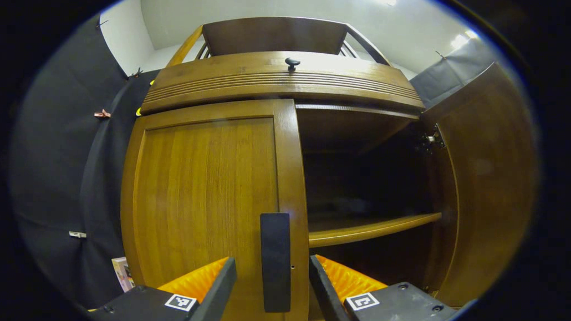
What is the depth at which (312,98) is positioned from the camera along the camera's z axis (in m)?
0.273

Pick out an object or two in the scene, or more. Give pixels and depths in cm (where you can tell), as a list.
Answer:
- small knob (292, 61): 26.6 cm
- wooden shoe cabinet (212, 193): 20.4 cm
- shelf (372, 227)

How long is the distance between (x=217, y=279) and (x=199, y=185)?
142 millimetres

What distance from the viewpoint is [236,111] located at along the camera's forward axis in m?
0.244

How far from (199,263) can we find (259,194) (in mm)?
133

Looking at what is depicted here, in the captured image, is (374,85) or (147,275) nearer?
(147,275)

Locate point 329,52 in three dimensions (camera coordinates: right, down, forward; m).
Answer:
(0.221, -0.589, 0.683)

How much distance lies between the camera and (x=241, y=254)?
0.588 ft

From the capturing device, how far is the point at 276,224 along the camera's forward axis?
15.7 cm

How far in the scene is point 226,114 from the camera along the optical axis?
24.2 cm

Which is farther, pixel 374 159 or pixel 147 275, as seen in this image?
pixel 374 159

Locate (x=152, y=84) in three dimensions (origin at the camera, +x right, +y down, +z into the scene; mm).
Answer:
(-270, -191, 262)

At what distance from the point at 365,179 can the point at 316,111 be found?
1.301 feet

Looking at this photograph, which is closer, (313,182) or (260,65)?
(260,65)

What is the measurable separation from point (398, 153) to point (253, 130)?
36.0cm

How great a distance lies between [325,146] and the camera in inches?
20.48

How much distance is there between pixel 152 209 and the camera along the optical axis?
0.616 ft

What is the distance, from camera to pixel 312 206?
558 millimetres
